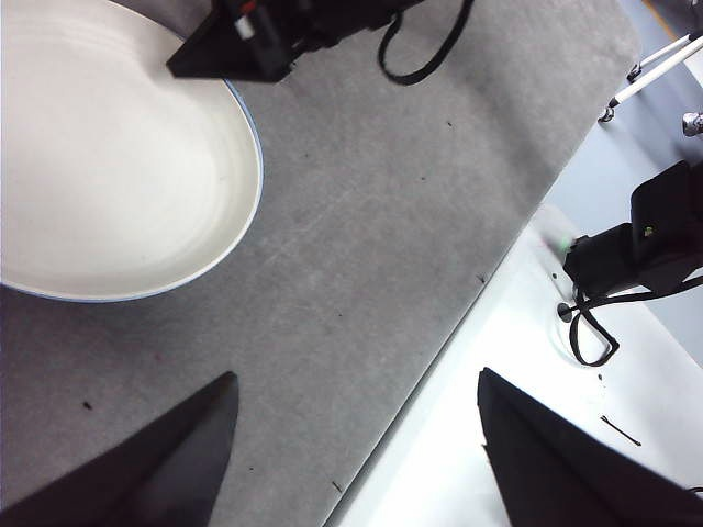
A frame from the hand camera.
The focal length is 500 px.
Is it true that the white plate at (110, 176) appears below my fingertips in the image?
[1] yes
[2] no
2
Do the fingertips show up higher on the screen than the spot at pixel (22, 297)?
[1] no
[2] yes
1
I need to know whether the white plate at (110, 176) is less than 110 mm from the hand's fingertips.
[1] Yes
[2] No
2
